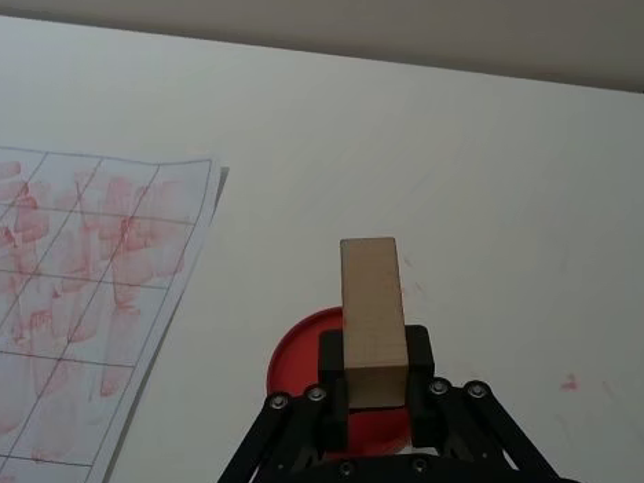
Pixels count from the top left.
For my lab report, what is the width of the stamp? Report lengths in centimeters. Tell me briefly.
The width across the stamp works out to 1.8 cm.

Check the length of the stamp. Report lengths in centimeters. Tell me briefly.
End to end, the stamp spans about 5.2 cm.

